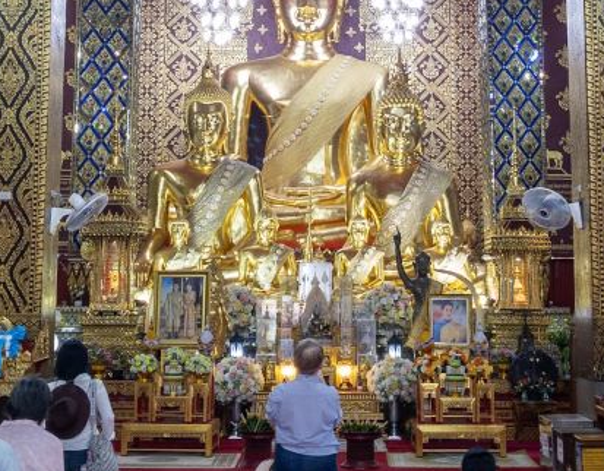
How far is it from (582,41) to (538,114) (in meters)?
5.42

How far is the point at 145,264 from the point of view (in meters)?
12.0

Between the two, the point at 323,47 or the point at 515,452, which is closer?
the point at 515,452

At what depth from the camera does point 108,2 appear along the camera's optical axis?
13955 millimetres

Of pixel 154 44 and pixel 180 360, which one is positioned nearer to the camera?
pixel 180 360

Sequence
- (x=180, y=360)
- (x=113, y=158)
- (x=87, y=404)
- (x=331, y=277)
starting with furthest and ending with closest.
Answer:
(x=113, y=158)
(x=331, y=277)
(x=180, y=360)
(x=87, y=404)

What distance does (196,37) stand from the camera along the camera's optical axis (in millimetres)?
14914

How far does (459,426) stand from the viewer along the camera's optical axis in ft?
28.9

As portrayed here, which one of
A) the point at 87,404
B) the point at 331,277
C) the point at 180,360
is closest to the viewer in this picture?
the point at 87,404

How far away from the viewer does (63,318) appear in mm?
10934

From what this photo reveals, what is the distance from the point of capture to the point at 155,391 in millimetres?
9002

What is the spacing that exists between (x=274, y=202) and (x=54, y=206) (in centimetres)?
492

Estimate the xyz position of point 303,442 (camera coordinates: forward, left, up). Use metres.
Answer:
(4.76, 0.00, -0.90)

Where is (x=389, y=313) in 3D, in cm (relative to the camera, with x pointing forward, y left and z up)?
(1066, -85, -76)

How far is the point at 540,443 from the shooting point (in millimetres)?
8876

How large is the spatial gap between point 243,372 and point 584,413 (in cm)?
288

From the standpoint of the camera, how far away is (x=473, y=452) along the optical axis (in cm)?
395

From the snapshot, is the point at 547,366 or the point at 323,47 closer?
the point at 547,366

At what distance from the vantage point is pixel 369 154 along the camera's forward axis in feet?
45.3

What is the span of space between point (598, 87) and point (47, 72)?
4.32m

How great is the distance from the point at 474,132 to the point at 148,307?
5.80 m

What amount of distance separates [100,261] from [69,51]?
4.70 meters

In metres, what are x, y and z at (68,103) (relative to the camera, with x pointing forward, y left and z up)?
(14.76, 3.25, 1.84)
